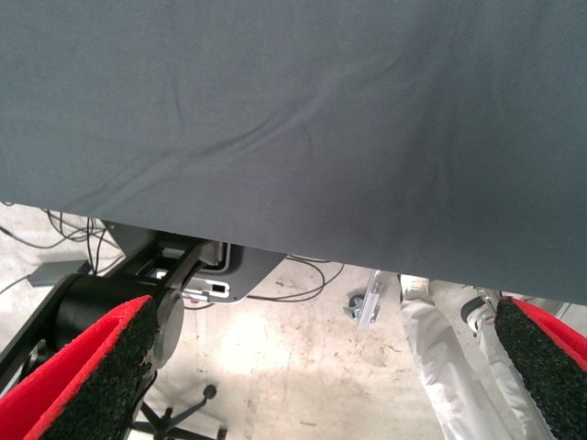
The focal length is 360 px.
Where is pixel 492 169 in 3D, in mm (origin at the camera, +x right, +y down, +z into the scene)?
(121, -35, 215)

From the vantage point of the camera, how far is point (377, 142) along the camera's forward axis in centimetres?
21.2

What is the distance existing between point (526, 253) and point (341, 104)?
168 mm

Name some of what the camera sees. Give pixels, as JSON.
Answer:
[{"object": "black stand", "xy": [173, 266]}]

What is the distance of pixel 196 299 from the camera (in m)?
1.059

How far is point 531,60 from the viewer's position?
183 millimetres

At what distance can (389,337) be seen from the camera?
153.5 centimetres

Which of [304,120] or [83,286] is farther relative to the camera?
[83,286]

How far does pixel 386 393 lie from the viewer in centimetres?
174.4

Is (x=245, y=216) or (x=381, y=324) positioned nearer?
(x=245, y=216)

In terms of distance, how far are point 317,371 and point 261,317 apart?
430mm

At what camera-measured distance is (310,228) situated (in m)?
0.247

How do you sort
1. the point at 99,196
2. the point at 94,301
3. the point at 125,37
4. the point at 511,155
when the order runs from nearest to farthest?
the point at 125,37
the point at 511,155
the point at 99,196
the point at 94,301

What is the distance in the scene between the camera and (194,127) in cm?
21.4

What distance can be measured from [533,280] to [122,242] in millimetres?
990

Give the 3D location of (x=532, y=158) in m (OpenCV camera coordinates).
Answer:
(0.142, -0.041, 0.210)

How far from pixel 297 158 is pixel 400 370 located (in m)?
1.667

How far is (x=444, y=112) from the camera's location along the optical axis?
0.200 metres
